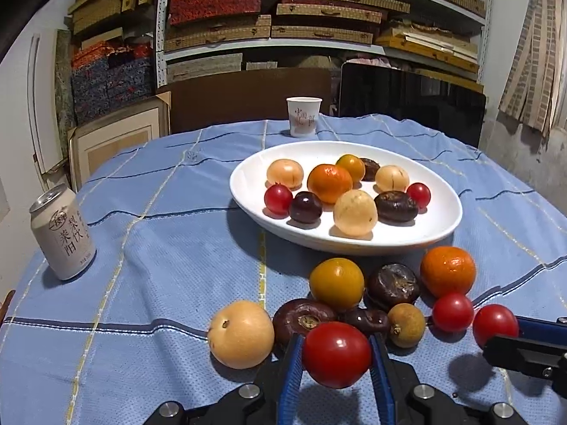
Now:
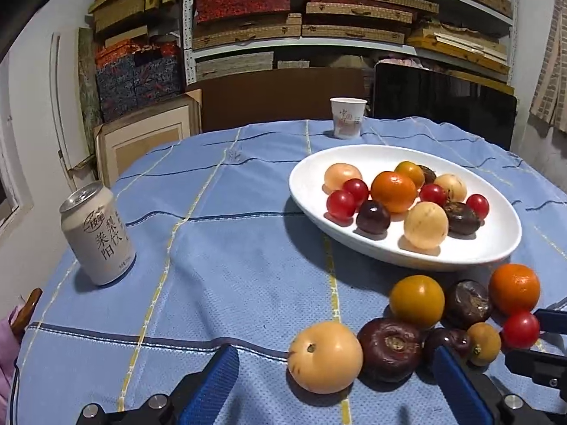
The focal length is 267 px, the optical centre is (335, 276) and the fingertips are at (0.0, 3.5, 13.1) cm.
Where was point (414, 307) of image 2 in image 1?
[330, 288]
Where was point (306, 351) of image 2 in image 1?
[221, 327]
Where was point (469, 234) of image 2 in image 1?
[407, 221]
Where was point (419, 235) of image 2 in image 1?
[346, 222]
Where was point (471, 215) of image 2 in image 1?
[408, 202]
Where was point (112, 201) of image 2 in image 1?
[74, 201]
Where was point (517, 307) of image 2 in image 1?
[448, 288]
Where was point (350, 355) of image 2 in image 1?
[259, 331]
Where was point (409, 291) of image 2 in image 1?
[326, 273]
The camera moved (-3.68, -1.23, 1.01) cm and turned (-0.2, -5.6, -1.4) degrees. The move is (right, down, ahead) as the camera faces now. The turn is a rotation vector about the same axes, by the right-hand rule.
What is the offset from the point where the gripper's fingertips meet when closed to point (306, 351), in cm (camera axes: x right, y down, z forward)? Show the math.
In image 1: (221, 327)
Lens distortion: too large to triangulate
Estimated depth ≈ 13.3 cm
Right of the camera ≈ -1.5 cm
Down from the camera ≈ 3.9 cm
From the fingertips = (right, down, depth) - fingertips = (-1.5, 3.9, 13.3) - (0.0, 3.5, 13.1) = (-1.5, 0.4, 0.2) cm
Is that point where the fingertips would close? yes
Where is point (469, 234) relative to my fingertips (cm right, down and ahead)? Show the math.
In image 1: (407, 221)
Lens distortion: too large to triangulate
Estimated depth ≈ 25.4 cm
Right of the camera ≈ 14.2 cm
Down from the camera ≈ -4.4 cm
From the fingertips = (right, down, depth) - fingertips = (14.2, -4.4, 25.4) - (0.0, 3.5, 13.1) = (14.2, -7.9, 12.3) cm
Is that point where the fingertips would close? no
